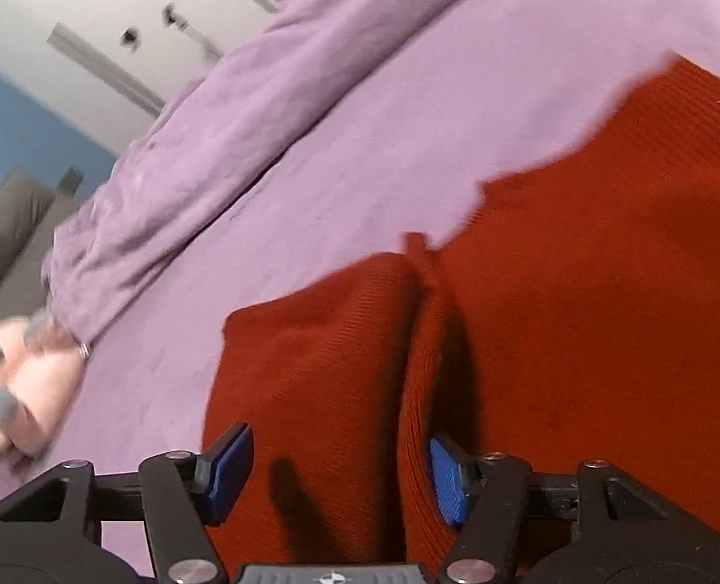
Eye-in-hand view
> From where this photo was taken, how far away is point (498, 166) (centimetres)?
26.4 centimetres
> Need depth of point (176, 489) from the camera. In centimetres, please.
7.6 centimetres
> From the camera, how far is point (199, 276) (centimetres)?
57.9 centimetres
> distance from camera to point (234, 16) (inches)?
68.6 inches
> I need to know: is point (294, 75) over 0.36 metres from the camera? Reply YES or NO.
YES
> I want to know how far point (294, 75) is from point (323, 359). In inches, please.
19.6 inches
